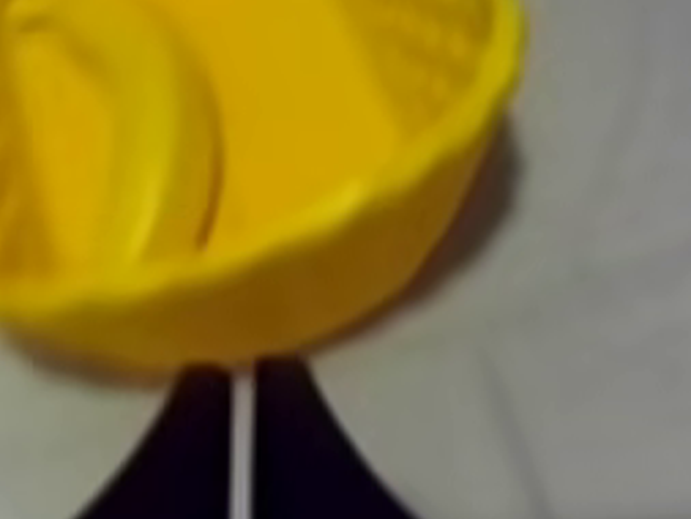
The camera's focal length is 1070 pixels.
depth from camera for the spot at 547,493
(Unit: cm) Roughly is fine. Say it as you would aloud. -> Thirty-one centimetres.
What distance is the yellow toy banana at pixel 148,135 from the camera at? (Unit: cm) Roughly is fine. Say it as you would aloud. -> Thirty-five centimetres.
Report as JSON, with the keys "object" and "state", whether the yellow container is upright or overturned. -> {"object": "yellow container", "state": "upright"}
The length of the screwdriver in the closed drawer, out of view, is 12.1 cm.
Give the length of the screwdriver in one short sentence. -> The screwdriver is 12.1 cm long.
Would the spot at 326,359 be more than 20 centimetres from the camera in this shot? -> Yes.
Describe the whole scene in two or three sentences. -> A yellow basket with a yellow banana inside sits on a pale grey surface with faint creases or lines. The dark tips of a gripper come in from the bottom edge, close to the basket's near side. The picture is rather blurry, and the basket is cut off at the top and left.
Can you tell how much farther the camera is from the spot at 271,91 than from the spot at 61,299? (Unit: cm) Roughly is fine. Say it as you would aloud. -> Fourteen centimetres.
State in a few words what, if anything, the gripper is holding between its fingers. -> Nothing visible between the fingers
